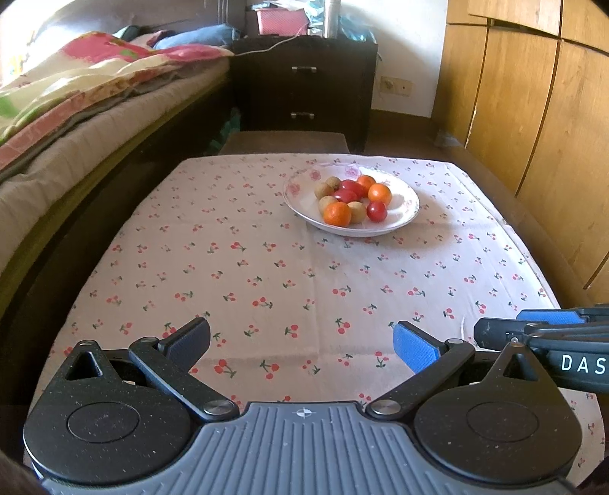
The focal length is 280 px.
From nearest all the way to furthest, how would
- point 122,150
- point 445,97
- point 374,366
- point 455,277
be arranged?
point 374,366 → point 455,277 → point 122,150 → point 445,97

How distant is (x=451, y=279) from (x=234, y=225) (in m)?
0.273

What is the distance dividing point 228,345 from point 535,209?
931 mm

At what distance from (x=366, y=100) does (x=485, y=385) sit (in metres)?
1.174

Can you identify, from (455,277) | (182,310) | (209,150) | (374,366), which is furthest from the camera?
(209,150)

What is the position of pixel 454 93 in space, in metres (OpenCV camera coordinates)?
(0.726, -0.795, 1.069)

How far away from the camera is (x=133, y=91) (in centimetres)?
38.6

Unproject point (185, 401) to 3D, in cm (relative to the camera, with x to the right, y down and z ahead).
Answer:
(-3.0, 3.6, 6.1)

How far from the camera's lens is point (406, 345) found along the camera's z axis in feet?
0.392

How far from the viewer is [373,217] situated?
350 mm

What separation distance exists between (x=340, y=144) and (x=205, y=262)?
434mm

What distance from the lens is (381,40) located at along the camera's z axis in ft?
3.624

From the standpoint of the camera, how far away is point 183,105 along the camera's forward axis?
1.918 ft

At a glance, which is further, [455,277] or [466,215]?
[466,215]

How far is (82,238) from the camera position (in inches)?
10.84

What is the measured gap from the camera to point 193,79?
58.9 cm

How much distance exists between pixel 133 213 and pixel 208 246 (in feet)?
0.514

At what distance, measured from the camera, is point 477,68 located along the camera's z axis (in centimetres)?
84.1

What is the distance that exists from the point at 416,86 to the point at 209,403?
1667 millimetres

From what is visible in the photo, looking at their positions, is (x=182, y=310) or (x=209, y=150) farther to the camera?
(x=209, y=150)

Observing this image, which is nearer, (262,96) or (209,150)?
(209,150)

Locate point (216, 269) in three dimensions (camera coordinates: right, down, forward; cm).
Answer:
(-9.4, 1.3, 29.7)

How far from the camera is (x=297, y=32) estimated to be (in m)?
0.951
